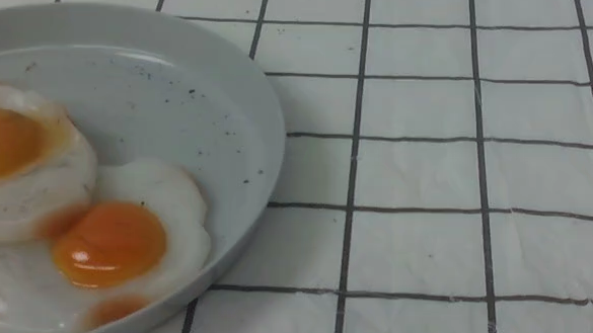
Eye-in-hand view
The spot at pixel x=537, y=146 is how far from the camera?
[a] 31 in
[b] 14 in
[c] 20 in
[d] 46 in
[b]
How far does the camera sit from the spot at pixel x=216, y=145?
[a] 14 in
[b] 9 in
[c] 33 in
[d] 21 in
[a]
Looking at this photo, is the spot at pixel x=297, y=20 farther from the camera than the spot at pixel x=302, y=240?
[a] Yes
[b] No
[a]
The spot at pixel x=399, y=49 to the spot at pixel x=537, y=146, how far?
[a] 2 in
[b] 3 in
[b]
